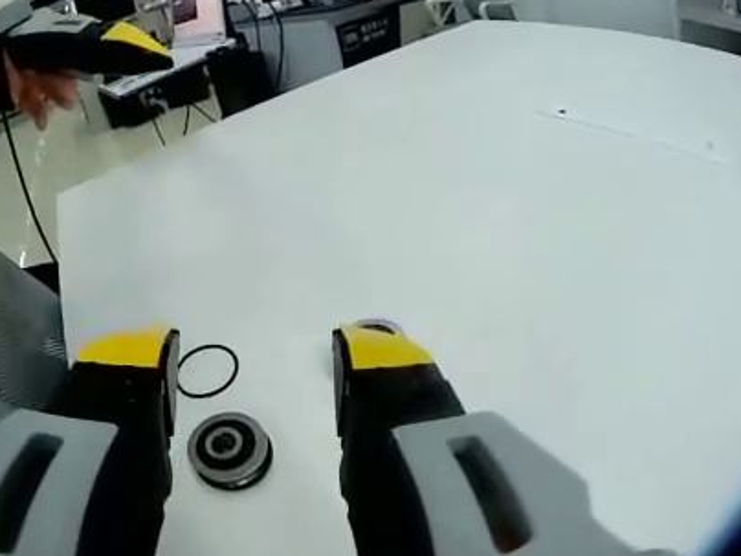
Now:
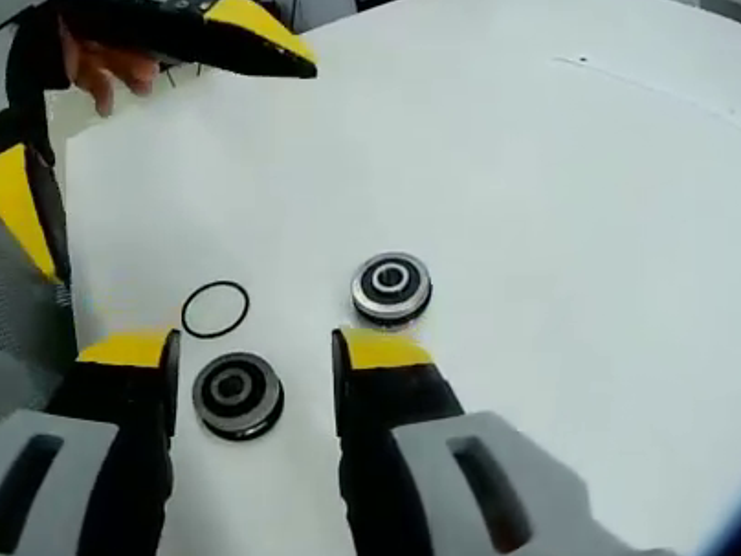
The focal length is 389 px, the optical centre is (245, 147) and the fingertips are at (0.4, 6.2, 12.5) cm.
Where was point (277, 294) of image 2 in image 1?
[263, 353]
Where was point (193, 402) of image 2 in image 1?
[188, 458]
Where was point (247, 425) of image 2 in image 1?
[239, 477]
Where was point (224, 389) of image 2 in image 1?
[217, 446]
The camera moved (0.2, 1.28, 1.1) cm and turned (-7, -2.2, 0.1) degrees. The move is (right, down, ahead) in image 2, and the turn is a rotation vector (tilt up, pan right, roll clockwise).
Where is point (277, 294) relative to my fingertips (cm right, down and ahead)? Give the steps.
In image 1: (263, 353)
Lens distortion: too large to triangulate
Estimated depth ≈ 21.9 cm
Right of the camera ≈ 1.9 cm
Down from the camera ≈ 8.7 cm
From the fingertips = (right, down, depth) − fingertips = (1.9, 8.7, 21.9) − (0.4, 6.2, 12.5) = (1.5, 2.5, 9.4) cm
Between the fingers? no
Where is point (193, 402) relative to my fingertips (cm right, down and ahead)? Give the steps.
In image 1: (188, 458)
Lens distortion: too large to triangulate
Estimated depth ≈ 15.3 cm
Right of the camera ≈ -2.5 cm
Down from the camera ≈ 12.0 cm
From the fingertips = (right, down, depth) − fingertips = (-2.5, 12.0, 15.3) − (0.4, 6.2, 12.5) = (-2.9, 5.8, 2.8) cm
Between the fingers? no
